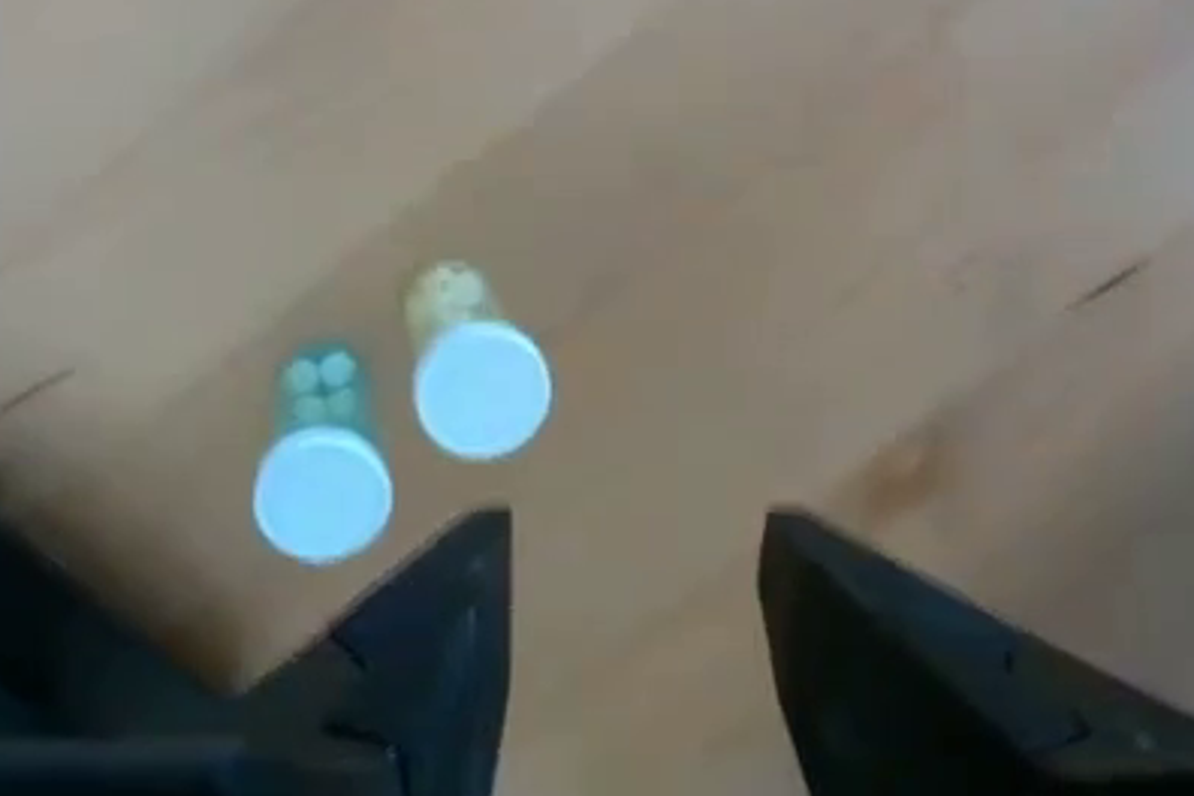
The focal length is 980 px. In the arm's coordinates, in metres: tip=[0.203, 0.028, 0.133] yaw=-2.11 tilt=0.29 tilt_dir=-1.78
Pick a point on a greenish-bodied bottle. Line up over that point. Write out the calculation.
Greenish-bodied bottle: pixel (318, 477)
Going straight down, the gripper lands at: (485, 391)
Gap right in the image ≈ -0.031 m
Gap up in the image ≈ -0.018 m
Image right, in the arm's axes = (cos(yaw), sin(yaw)) = (cos(-2.11), sin(-2.11)) = (-0.513, -0.858)
Image up, in the arm's axes = (-sin(yaw), cos(yaw)) = (0.858, -0.513)
Move = gap right × image right + gap up × image up = -0.031 × (-0.513, -0.858) + (-0.018) × (0.858, -0.513) = (0.000, 0.036) m
New position = tip + move = (0.203, 0.028) + (0.000, 0.036) = (0.203, 0.064) m
Length of the move = √(0.000² + 0.036²) = 0.036 m
Already lined up (within 0.02 m)? 0.036 ≥ 0.02, so no
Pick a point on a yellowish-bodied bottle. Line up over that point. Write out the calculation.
Yellowish-bodied bottle: pixel (477, 387)
Going straight down, the gripper lands at: (485, 391)
Gap right in the image ≈ -0.002 m
Gap up in the image ≈ 0.001 m
Image right, in the arm's axes = (cos(yaw), sin(yaw)) = (cos(-2.11), sin(-2.11)) = (-0.513, -0.858)
Image up, in the arm's axes = (-sin(yaw), cos(yaw)) = (0.858, -0.513)
Move = gap right × image right + gap up × image up = -0.002 × (-0.513, -0.858) + 0.001 × (0.858, -0.513) = (0.002, 0.001) m
New position = tip + move = (0.203, 0.028) + (0.002, 0.001) = (0.205, 0.029) m
Length of the move = √(0.002² + 0.001²) = 0.002 m
Already lined up (within 0.02 m)? 0.002 < 0.02, so yes
